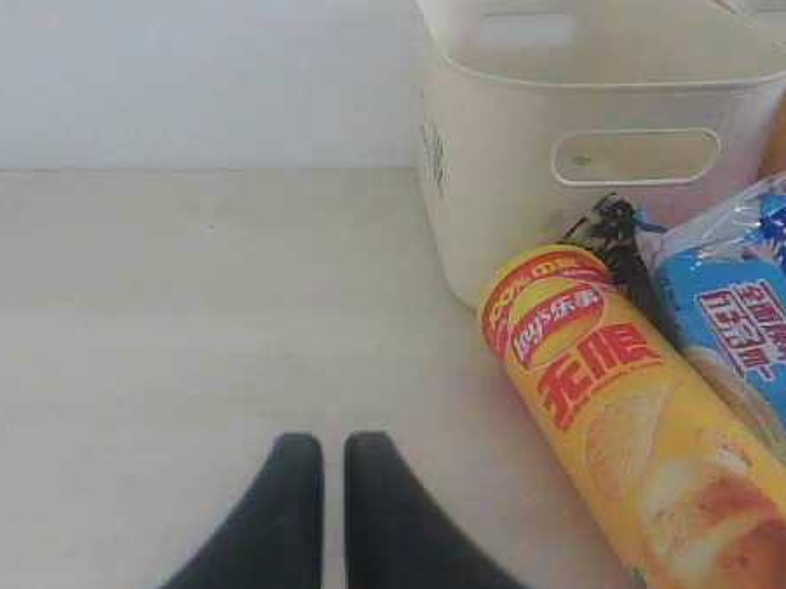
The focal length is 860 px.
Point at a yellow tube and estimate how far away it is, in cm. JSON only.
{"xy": [673, 494], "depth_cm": 30.6}
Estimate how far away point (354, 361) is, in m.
0.475
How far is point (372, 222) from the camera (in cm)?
62.3
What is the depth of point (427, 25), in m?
0.496
